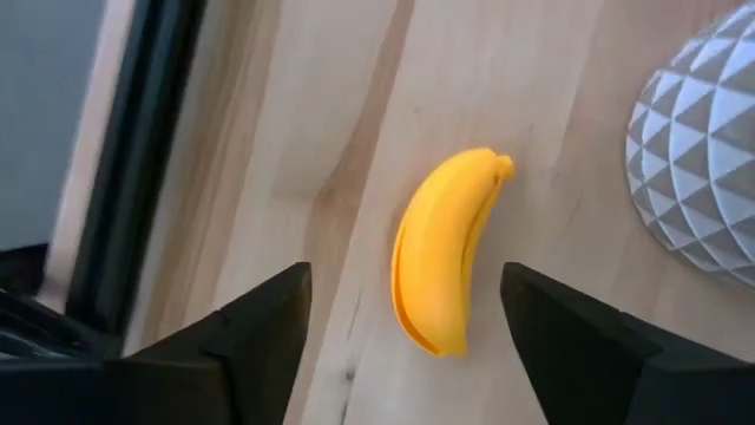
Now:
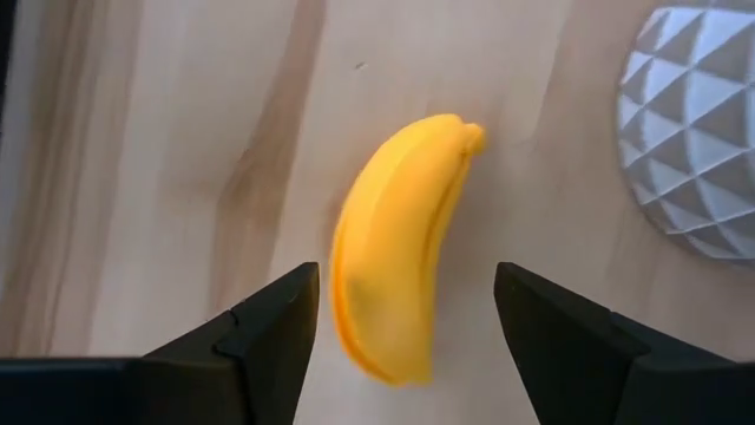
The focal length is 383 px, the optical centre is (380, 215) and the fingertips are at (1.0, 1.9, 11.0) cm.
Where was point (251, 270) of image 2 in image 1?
[333, 255]
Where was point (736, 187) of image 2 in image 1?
[708, 210]
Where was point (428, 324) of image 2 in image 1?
[466, 308]
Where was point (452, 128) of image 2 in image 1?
[487, 159]
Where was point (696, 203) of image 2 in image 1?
[683, 223]
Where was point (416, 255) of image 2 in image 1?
[457, 254]
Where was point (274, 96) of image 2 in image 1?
[356, 130]
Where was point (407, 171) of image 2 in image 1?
[452, 190]
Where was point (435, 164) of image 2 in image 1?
[474, 185]
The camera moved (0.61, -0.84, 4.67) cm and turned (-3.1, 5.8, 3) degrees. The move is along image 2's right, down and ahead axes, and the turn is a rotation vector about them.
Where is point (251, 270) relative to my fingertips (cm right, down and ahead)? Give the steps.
Match in image 1: (333, 255)
Lens distortion: small
Without the rotation = (333, 255) rotated by (3.1, -5.8, -3) degrees = (295, 238)
Parallax in x = 295 - 251 = 44 px
Pixels from centre = 295 - 380 = -85 px
Depth = (focal length * move right - pixels from centre * move ahead) / parallax = (383 * 0.61 - (-85) * 4.67) / 44 = (233.63 - (-396.95)) / 44 = 630.58 / 44 = 14.3 cm
Right of the camera = (x - centre x) * depth / focal length = (251 - 380) * 14.3 / 383 = -4.8 cm
Down from the camera = (y - centre y) * depth / focal length = (270 - 215) * 14.3 / 383 = 2.1 cm
Offset = (right, down, depth) - fingertips = (-4.8, 2.1, 14.3) - (1.0, 1.9, 11.0) = (-5.8, 0.2, 3.3) cm
If I closed now, would that point be between the fingertips? no
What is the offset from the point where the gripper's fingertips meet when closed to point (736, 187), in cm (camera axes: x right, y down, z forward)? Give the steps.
Match in image 1: (708, 210)
Lens distortion: small
Without the rotation = (708, 210) rotated by (3.1, -5.8, -3) degrees = (646, 175)
Parallax in x = 646 - 736 = -90 px
Pixels from centre = 646 - 380 = 266 px
Depth = (focal length * move right - pixels from centre * move ahead) / parallax = (383 * 0.61 - 266 * 4.67) / (-90) = (233.63 - 1242.22) / (-90) = -1008.59 / (-90) = 11.2 cm
Right of the camera ≈ 10.6 cm
Down from the camera ≈ -0.9 cm
Offset = (right, down, depth) - fingertips = (10.6, -0.9, 11.2) - (1.0, 1.9, 11.0) = (9.6, -2.8, 0.2) cm
If I closed now, would that point be between the fingertips? no
